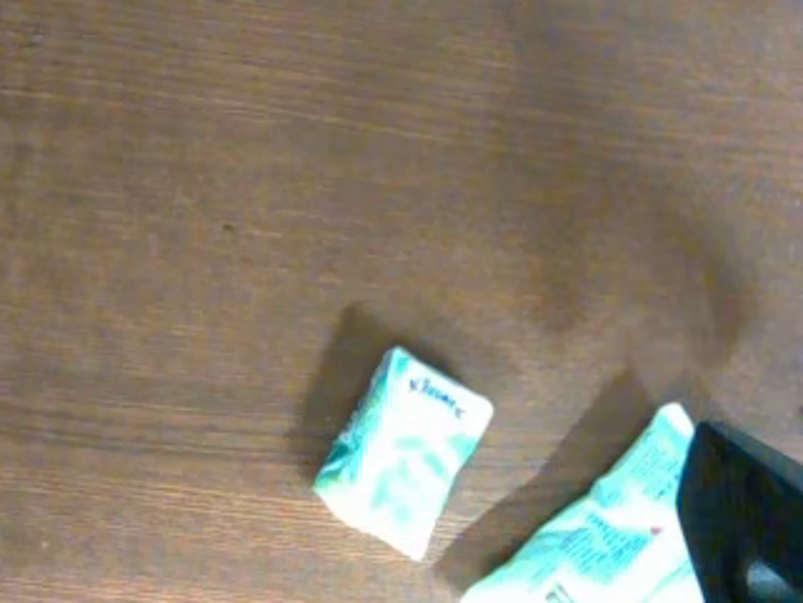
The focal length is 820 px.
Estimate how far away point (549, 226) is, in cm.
40.4
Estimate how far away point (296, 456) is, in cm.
38.1
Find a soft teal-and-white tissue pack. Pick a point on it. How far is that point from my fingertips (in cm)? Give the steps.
Where the fingertips would meet: at (278, 475), depth ≈ 9.5 cm
Soft teal-and-white tissue pack: at (414, 434), depth ≈ 35.6 cm
Forward = object depth − fingertip depth = 35.6 − 9.5 = 26.1 cm
Right of the fingertips ≈ 5.7 cm
Down from the fingertips ≈ 7.4 cm
Distance = √(forward² + right² + down²) = √(26.1² + 5.7² + 7.4²) = 27.7 cm
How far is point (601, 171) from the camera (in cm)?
41.0
